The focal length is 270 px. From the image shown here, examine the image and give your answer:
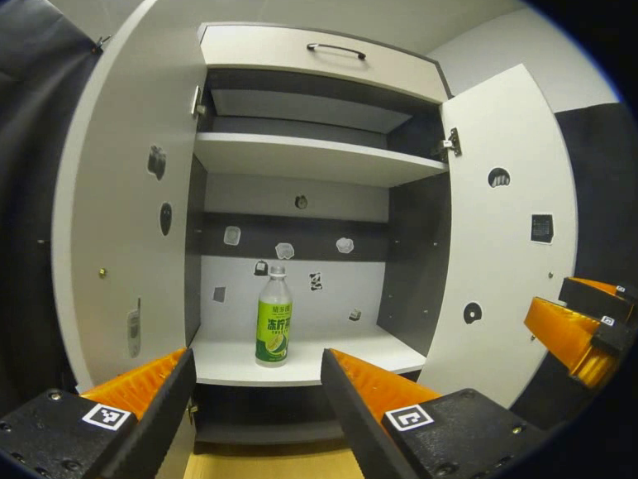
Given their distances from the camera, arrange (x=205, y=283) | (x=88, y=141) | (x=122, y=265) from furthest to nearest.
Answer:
(x=205, y=283) > (x=122, y=265) > (x=88, y=141)

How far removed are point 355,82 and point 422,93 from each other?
14.4cm

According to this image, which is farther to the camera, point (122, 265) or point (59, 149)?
point (59, 149)

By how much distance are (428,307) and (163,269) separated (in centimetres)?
48.8

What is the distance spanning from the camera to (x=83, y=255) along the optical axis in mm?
99

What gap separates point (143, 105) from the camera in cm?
15.0

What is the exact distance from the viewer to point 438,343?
17.00 inches

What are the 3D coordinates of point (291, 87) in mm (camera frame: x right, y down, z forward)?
(-37, -335, 435)

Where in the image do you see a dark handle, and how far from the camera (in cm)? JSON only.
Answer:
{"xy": [336, 50], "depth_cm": 38.1}

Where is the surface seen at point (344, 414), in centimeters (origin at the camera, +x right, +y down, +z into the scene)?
(1.7, 9.0, 9.6)

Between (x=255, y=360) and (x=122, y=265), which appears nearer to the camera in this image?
(x=122, y=265)

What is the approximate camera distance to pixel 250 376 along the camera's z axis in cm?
38.7

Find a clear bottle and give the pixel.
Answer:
[273,318]

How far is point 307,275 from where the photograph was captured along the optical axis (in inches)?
25.57

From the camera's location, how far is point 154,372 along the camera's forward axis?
0.096 meters

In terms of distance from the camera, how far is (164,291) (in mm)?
248

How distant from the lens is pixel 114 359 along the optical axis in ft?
0.408

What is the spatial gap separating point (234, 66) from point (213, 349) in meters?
0.612

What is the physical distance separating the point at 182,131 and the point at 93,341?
0.283m
